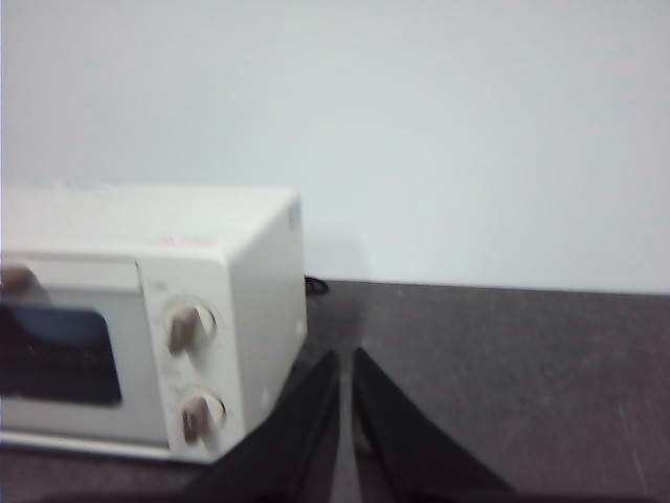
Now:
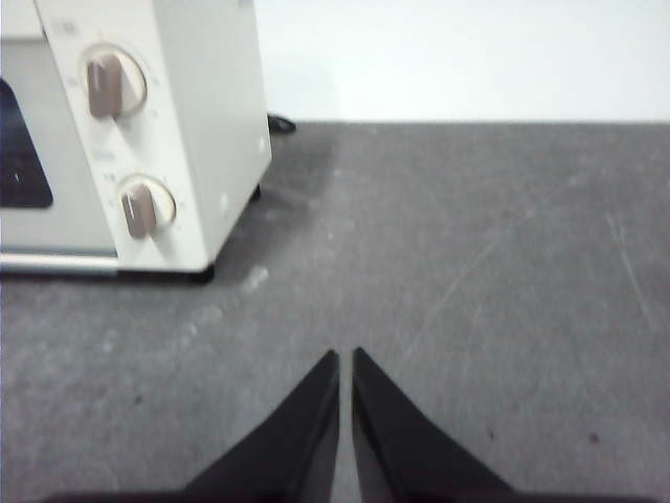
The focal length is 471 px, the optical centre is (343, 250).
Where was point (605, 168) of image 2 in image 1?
[617, 347]
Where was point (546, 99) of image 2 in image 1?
[559, 269]
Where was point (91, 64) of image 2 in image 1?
[176, 319]
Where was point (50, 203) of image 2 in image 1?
[119, 404]
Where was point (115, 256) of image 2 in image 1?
[167, 447]
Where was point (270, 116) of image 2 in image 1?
[307, 279]
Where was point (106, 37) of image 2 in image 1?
[188, 292]
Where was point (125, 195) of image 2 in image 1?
[185, 410]
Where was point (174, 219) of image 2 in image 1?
[223, 424]
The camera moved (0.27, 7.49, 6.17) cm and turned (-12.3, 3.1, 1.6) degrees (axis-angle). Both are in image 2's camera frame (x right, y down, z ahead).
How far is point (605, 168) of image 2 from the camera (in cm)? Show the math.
Match in image 1: (617, 347)
Lens distortion: small
With the camera's turn undone = (617, 347) rotated by (12.3, -3.1, -1.6) degrees = (580, 236)
Parallax in y = 236 - 168 = 68 px
Pixels from centre = 236 - 250 = -14 px
Depth = (focal length * move down - pixels from centre * move ahead) / parallax = (471 * 7.49 - (-14) * 6.17) / 68 = (3527.79 - (-86.38)) / 68 = 3614.17 / 68 = 53.1 cm
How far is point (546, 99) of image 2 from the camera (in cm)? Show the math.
Match in image 1: (559, 269)
Lens distortion: small
With the camera's turn undone = (559, 269) rotated by (12.3, -3.1, -1.6) degrees = (531, 162)
Parallax in y = 162 - 99 = 63 px
Pixels from centre = 162 - 250 = -88 px
Depth = (focal length * move down - pixels from centre * move ahead) / parallax = (471 * 7.49 - (-88) * 6.17) / 63 = (3527.79 - (-542.96)) / 63 = 4070.75 / 63 = 64.6 cm
